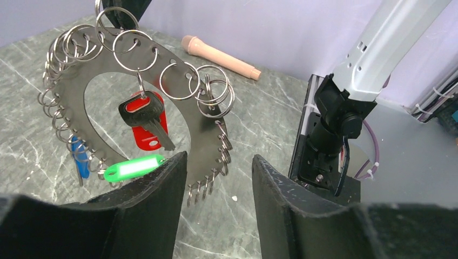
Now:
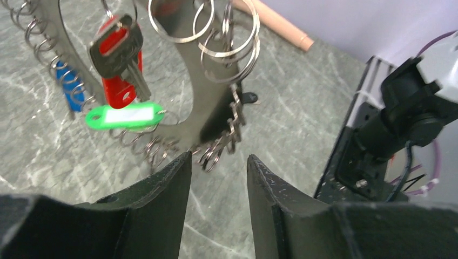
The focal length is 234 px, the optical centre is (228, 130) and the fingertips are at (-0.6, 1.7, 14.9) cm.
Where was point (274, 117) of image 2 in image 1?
[239, 139]
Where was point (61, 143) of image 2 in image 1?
[58, 196]
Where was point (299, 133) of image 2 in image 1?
[263, 147]
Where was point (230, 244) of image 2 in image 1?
[221, 250]
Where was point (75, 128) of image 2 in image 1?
[68, 180]
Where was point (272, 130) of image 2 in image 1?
[240, 150]
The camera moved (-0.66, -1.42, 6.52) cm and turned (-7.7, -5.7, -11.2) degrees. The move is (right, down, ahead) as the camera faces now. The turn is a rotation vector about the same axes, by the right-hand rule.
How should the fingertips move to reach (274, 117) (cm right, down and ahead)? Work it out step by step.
In image 1: (239, 139)
Lens distortion: small
Corrected for the turn = (239, 139) rotated by (7.7, 5.7, 11.2) degrees = (264, 112)
Disparity in x = 264 - 274 = -10 px
Pixels from centre = 264 - 228 = 36 px
Depth = (focal length * move right - pixels from centre * move ahead) / disparity = (234 * (-0.66) - 36 * 6.52) / (-10) = (-154.44 - 234.72) / (-10) = -389.16 / (-10) = 38.9 cm
Right of the camera = (x - centre x) * depth / focal length = (274 - 228) * 38.9 / 234 = 7.6 cm
Down from the camera = (y - centre y) * depth / focal length = (117 - 130) * 38.9 / 234 = -2.2 cm
Offset = (right, down, depth) - fingertips = (7.6, -2.2, 38.9) - (-0.6, 1.7, 14.9) = (8.2, -3.9, 24.0) cm
Between the fingers? no
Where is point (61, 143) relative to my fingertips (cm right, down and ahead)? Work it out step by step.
In image 1: (58, 196)
Lens distortion: small
Corrected for the turn = (58, 196) rotated by (7.7, 5.7, 11.2) degrees = (88, 131)
Disparity in x = 88 - 61 = 27 px
Pixels from centre = 88 - 228 = -140 px
Depth = (focal length * move right - pixels from centre * move ahead) / disparity = (234 * (-0.66) - (-140) * 6.52) / 27 = (-154.44 - (-912.8)) / 27 = 758.36 / 27 = 28.1 cm
Right of the camera: about -20.3 cm
Down from the camera: about 1.6 cm
Offset = (right, down, depth) - fingertips = (-20.3, 1.6, 28.1) - (-0.6, 1.7, 14.9) = (-19.7, -0.1, 13.2) cm
Between the fingers? no
